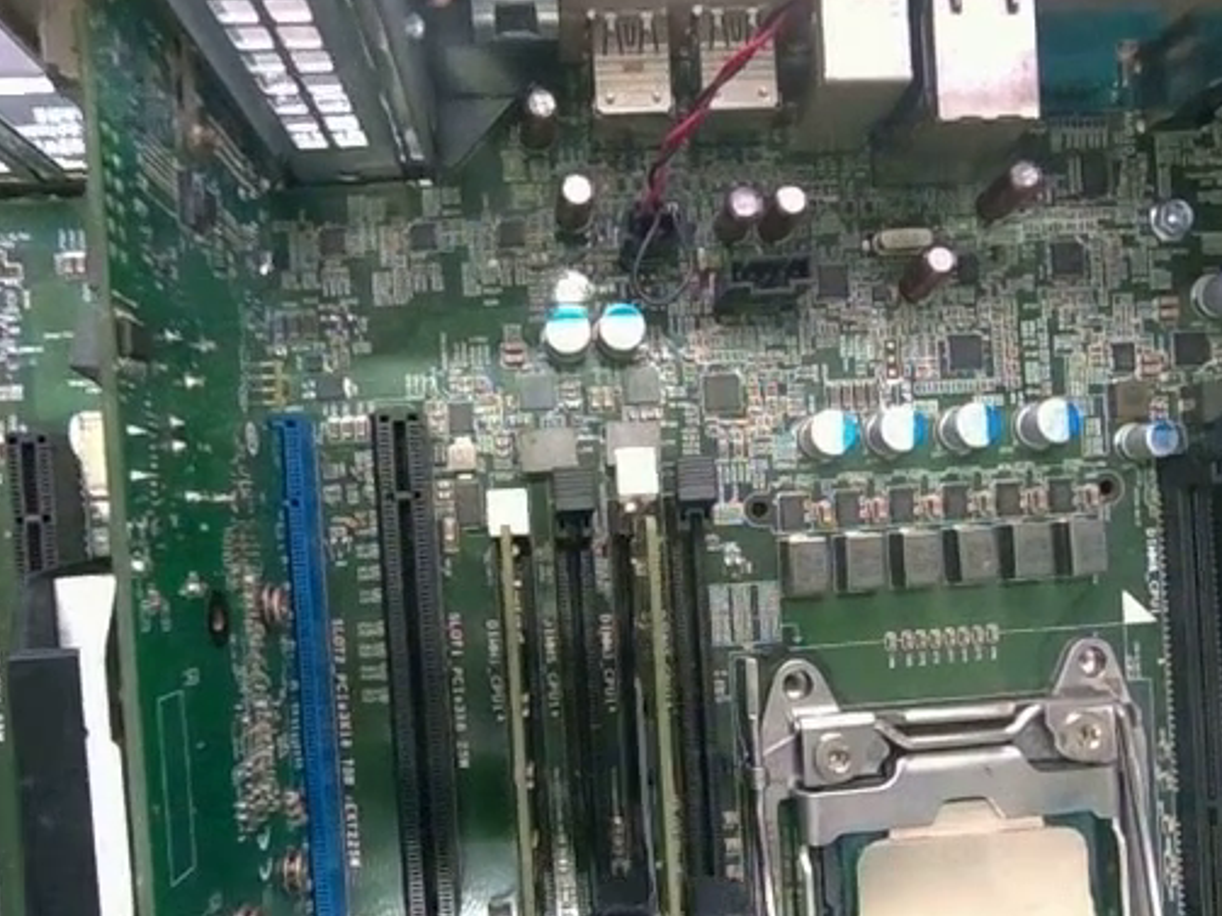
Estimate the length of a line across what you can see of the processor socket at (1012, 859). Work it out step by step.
Physical size ≈ 7.7 cm
Edges: (755, 874), (1157, 851)
Size in pixels = √((1157 − 755)² + (874 − 851)²) = 403 px
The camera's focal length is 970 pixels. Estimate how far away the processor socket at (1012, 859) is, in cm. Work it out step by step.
Distance = focal length × physical size / size in pixels = 970 × 7.7 / 403 = 18.5 cm
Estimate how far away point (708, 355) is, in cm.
17.5
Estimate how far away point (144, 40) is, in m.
0.112
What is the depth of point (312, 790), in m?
0.161
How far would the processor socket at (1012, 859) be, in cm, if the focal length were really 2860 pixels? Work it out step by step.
Distance = focal length × physical size / size in pixels = 2860 × 7.7 / 403 = 54.6 cm
